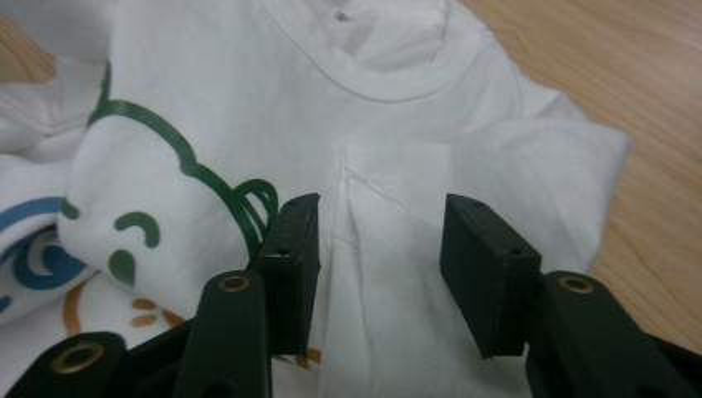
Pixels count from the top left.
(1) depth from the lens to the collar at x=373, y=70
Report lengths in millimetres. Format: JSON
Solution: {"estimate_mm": 144}
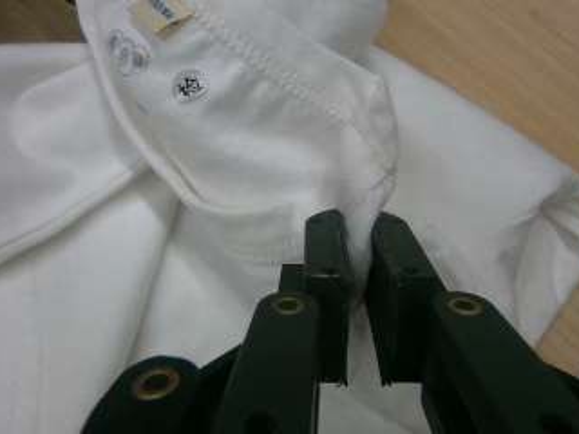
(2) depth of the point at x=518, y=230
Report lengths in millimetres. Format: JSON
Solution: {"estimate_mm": 135}
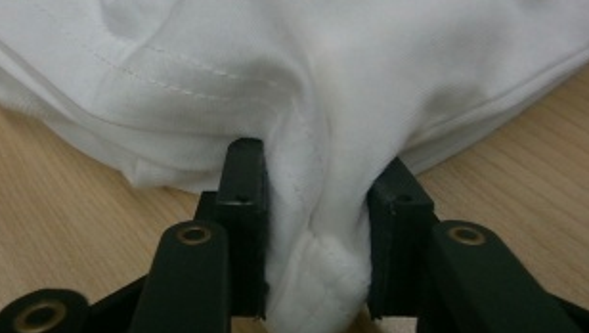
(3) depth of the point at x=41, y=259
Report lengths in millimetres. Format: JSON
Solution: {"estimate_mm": 107}
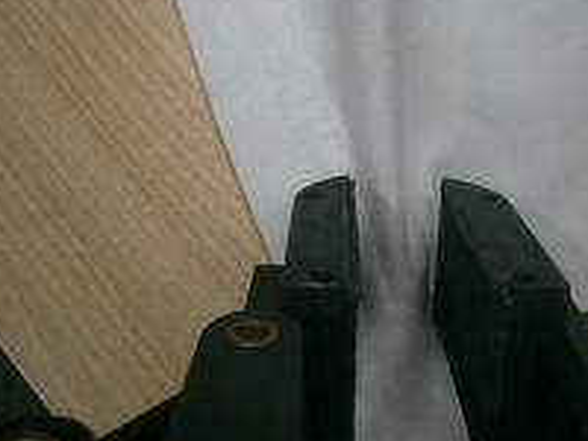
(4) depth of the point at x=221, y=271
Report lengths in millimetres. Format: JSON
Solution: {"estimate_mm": 119}
